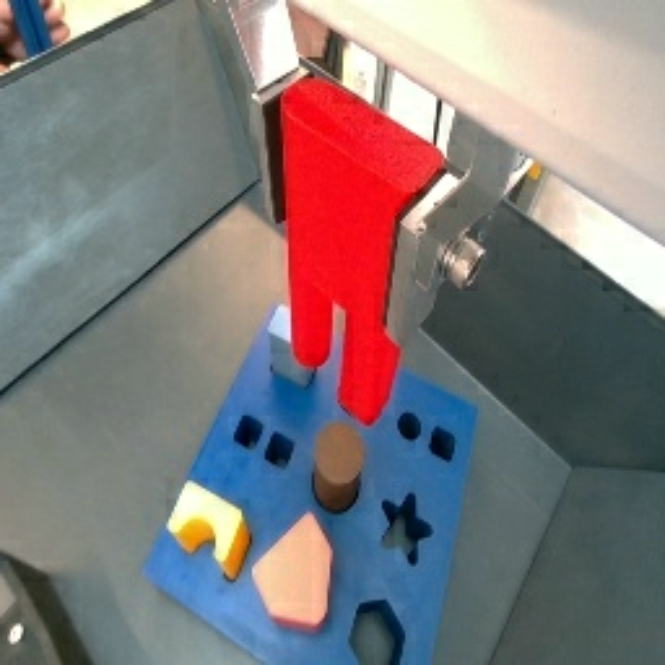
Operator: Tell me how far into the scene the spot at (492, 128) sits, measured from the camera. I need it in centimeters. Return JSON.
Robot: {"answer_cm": 7.3}
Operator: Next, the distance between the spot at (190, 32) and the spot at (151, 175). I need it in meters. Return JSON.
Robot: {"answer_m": 0.162}
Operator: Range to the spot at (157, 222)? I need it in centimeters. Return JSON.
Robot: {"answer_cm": 52.3}
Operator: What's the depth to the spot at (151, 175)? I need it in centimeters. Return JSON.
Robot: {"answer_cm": 52.1}
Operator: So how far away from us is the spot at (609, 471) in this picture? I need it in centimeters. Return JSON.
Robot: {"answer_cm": 39.4}
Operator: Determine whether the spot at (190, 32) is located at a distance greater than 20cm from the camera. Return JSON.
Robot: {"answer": true}
